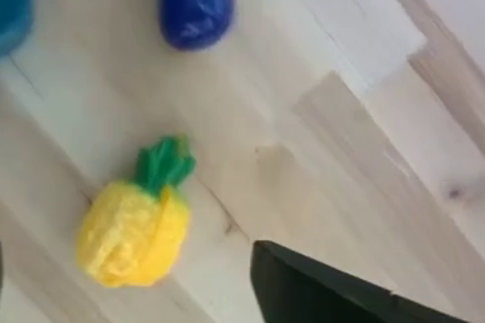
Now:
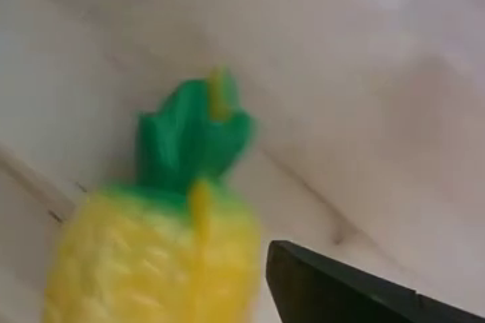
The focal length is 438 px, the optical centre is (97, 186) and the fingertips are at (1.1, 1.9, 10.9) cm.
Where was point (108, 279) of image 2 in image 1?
[121, 219]
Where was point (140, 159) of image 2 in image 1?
[138, 169]
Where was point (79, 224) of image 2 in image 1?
[108, 193]
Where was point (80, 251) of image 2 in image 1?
[108, 206]
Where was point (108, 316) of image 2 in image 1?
[119, 235]
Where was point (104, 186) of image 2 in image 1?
[119, 178]
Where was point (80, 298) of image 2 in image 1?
[106, 226]
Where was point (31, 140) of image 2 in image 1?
[80, 151]
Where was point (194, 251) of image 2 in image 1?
[159, 214]
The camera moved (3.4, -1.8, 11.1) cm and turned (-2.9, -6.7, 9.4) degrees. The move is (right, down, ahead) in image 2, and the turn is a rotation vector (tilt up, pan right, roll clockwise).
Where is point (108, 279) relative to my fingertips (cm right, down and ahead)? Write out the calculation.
Match in image 1: (121, 219)
Lens distortion: small
With the camera's turn undone = (121, 219) rotated by (2.9, 6.7, -9.4) degrees = (176, 189)
Disparity in y = 189 - 279 = -90 px
Pixels from centre = 189 - 186 = 3 px
Depth = (focal length · move down - pixels from centre · move ahead) / disparity = (438 · (-1.8) - 3 · 11.1) / (-90) = (-788.4 - 33.3) / (-90) = -821.7 / (-90) = 9.1 cm
Right of the camera = (x - centre x) · depth / focal length = (108 - 97) · 9.1 / 438 = 0.2 cm
Down from the camera = (y - centre y) · depth / focal length = (279 - 186) · 9.1 / 438 = 1.9 cm
From the fingertips = (right, down, depth) - fingertips = (0.2, 1.9, 9.1) - (1.1, 1.9, 10.9) = (-0.9, 0.0, -1.8) cm
Would closing now pinch that exact spot? yes
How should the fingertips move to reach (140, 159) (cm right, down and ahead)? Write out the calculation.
Match in image 1: (138, 169)
Lens distortion: small
With the camera's turn undone = (138, 169) rotated by (2.9, 6.7, -9.4) degrees = (185, 135)
Disparity in x = 185 - 140 = 45 px
Pixels from centre = 185 - 97 = 88 px
Depth = (focal length · move right - pixels from centre · move ahead) / disparity = (438 · 3.4 - 88 · 11.1) / 45 = (1489.2 - 976.8) / 45 = 512.4 / 45 = 11.4 cm
Right of the camera = (x - centre x) · depth / focal length = (140 - 97) · 11.4 / 438 = 1.1 cm
Down from the camera = (y - centre y) · depth / focal length = (159 - 186) · 11.4 / 438 = -0.7 cm
From the fingertips = (right, down, depth) - fingertips = (1.1, -0.7, 11.4) - (1.1, 1.9, 10.9) = (0.0, -2.6, 0.5) cm
Would closing now pinch that exact spot? no
